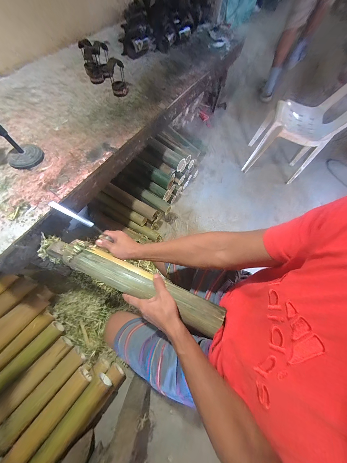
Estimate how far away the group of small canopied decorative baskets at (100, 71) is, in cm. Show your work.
Opposite edges: (99, 41), (115, 96)
Actual size ~ 25.9 cm
Size in the image = sqrt((115 - 99)**2 + (96 - 41)**2) = 57 px
Focal length ~ 170 px
Depth = focal length * actual size / size in the image = 170 * 25.9 / 57 = 77.2 cm
